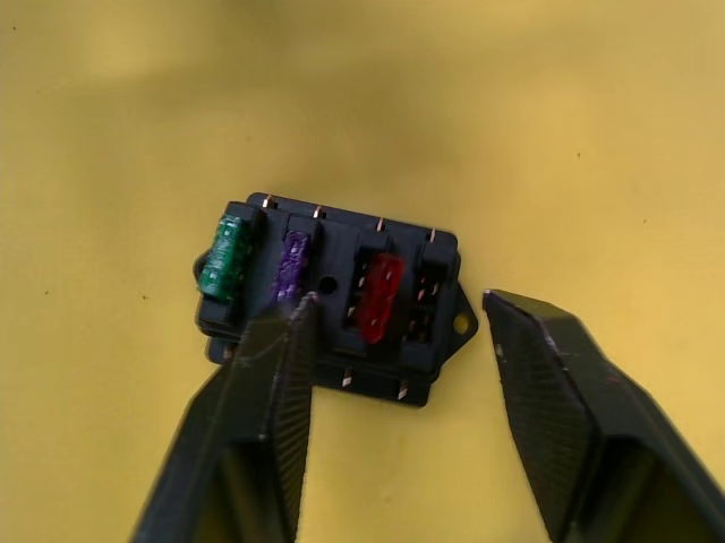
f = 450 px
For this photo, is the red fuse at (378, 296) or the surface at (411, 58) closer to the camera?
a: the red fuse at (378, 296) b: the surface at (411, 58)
a
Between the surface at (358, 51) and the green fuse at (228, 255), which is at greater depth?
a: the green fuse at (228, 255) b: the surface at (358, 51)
b
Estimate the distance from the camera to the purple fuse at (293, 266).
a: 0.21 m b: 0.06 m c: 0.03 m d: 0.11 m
d
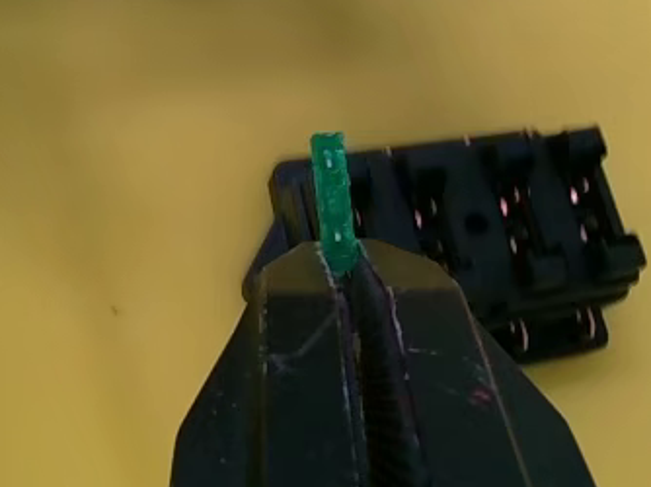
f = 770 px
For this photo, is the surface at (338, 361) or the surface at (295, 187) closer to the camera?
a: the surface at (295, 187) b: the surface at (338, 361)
b
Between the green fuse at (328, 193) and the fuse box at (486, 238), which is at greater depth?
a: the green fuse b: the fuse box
b
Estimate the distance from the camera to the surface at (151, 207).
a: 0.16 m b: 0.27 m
a
